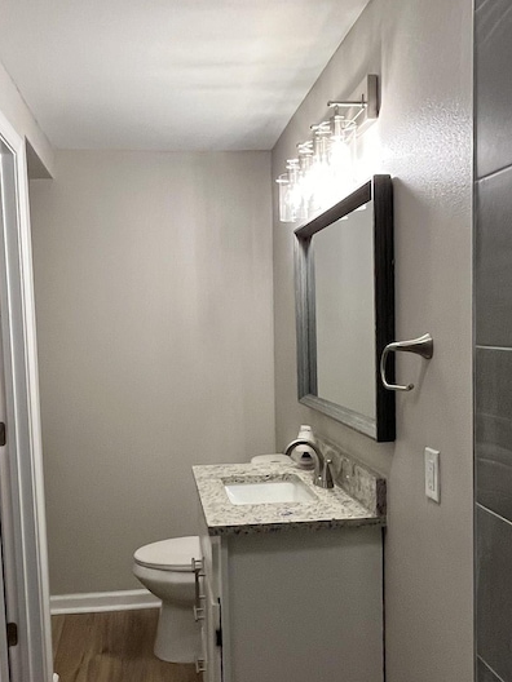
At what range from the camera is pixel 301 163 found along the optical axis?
2.45 meters

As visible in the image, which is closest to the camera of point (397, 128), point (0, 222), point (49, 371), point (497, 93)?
point (497, 93)

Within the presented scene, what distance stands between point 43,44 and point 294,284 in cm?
129

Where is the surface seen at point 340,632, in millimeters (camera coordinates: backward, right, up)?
(-1896, 235, -810)

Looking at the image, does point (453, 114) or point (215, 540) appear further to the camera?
point (215, 540)

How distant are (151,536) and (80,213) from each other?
64.4 inches

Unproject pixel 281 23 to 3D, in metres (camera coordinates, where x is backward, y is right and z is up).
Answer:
(-2.02, 0.07, 0.89)

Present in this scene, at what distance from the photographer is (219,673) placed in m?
1.89

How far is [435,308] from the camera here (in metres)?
1.56

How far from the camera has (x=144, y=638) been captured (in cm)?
311

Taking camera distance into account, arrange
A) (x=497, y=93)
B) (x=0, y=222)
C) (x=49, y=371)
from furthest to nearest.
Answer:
1. (x=49, y=371)
2. (x=0, y=222)
3. (x=497, y=93)

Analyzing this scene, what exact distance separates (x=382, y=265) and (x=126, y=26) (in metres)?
0.98

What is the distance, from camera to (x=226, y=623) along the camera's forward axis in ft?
6.03

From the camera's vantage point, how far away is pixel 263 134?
3198mm

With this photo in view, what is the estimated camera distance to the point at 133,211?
340 centimetres

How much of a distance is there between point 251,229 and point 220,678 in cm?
220

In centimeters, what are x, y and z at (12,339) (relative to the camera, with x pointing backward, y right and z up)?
(-243, -86, 1)

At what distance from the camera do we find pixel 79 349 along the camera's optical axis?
3.38 meters

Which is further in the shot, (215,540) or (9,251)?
(9,251)

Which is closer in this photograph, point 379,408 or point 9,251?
point 379,408

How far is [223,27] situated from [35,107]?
100cm

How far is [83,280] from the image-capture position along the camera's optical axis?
3367 mm

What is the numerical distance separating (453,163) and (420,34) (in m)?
0.36
